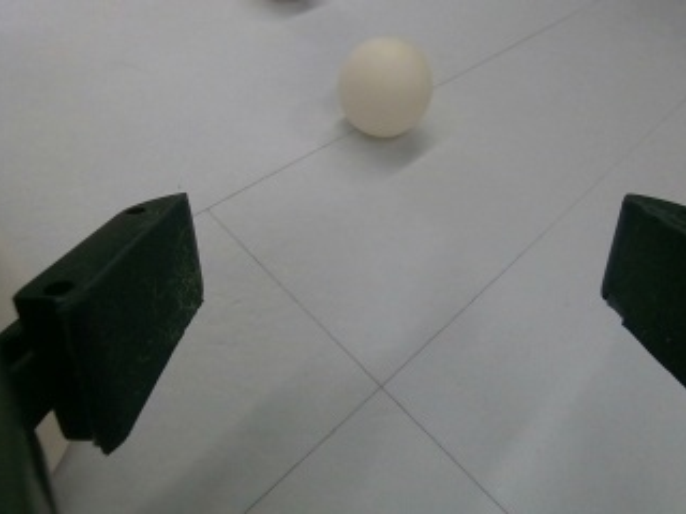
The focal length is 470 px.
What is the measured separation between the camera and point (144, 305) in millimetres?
77

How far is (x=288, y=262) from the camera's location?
0.531 ft

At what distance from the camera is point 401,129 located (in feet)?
0.632

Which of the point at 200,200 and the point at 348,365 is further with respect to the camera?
the point at 200,200

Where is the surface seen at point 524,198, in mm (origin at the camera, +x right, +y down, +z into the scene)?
(76, -25, 190)

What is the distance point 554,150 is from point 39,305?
0.209 m

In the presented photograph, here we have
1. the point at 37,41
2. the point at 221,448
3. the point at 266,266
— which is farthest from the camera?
the point at 37,41

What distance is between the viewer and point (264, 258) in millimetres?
162

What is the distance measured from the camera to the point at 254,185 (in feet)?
0.603

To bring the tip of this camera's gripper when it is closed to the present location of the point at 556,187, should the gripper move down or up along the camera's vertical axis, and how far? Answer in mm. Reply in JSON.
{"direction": "up", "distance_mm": 25}

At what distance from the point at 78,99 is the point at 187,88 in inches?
1.80

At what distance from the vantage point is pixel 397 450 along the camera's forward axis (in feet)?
0.412

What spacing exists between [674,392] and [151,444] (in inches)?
6.12

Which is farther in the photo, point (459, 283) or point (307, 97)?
point (307, 97)

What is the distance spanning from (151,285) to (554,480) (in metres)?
0.114

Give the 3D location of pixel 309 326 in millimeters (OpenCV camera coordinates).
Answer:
(-10, 22, 147)

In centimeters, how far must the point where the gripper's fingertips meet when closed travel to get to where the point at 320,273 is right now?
5.7

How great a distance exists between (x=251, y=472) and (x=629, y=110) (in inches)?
9.74

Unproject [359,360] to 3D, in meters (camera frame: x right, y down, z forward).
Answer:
(0.005, 0.031, 0.141)

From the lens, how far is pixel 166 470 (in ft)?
0.392

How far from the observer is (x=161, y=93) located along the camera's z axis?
0.711 feet

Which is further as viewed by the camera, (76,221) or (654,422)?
(76,221)

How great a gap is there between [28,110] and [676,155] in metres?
0.295

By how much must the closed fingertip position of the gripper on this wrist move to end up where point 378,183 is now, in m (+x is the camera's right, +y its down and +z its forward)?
(0.003, -0.025, 0.082)

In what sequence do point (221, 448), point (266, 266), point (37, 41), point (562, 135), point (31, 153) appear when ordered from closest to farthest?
1. point (221, 448)
2. point (266, 266)
3. point (31, 153)
4. point (562, 135)
5. point (37, 41)

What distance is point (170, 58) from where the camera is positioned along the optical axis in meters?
0.234

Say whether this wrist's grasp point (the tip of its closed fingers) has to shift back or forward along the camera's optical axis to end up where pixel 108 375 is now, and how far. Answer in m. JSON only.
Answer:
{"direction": "back", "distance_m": 0.039}
